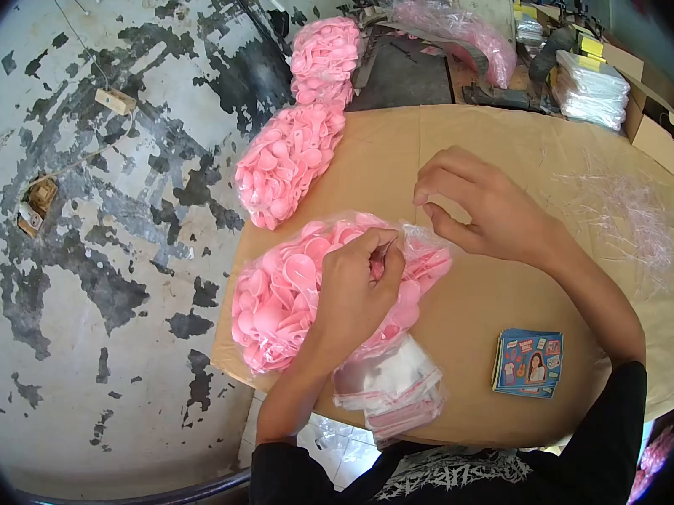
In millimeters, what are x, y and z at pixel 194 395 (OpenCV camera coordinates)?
(-639, 657, 914)

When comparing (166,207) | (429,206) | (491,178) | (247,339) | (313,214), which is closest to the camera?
(491,178)

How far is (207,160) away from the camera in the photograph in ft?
2.997

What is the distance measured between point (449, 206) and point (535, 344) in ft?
0.683

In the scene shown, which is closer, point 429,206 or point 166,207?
point 429,206

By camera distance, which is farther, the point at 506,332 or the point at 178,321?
the point at 178,321

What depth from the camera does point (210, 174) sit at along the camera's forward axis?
93.0 cm

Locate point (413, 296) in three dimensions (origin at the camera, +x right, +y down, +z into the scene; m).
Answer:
(0.088, 0.051, 0.288)

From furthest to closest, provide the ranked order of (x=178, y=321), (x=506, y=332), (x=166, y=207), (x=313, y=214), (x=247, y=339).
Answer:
(x=178, y=321) → (x=166, y=207) → (x=313, y=214) → (x=247, y=339) → (x=506, y=332)

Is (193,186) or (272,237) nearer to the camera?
(272,237)

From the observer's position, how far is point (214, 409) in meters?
1.016

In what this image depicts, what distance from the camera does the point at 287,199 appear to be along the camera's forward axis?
0.445 meters

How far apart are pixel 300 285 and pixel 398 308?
115 millimetres

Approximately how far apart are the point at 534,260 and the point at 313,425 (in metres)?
1.235

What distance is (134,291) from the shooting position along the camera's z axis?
2.242 feet

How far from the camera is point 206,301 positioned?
3.219 feet

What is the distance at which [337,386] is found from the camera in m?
0.319

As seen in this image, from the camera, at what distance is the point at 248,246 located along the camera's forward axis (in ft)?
1.615

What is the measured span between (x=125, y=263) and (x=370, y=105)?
0.882 meters

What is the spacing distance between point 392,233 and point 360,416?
0.246 metres

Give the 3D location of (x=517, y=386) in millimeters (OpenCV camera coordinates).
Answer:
(217, 160, 223)

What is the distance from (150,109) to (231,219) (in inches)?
23.43

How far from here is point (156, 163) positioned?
28.05 inches
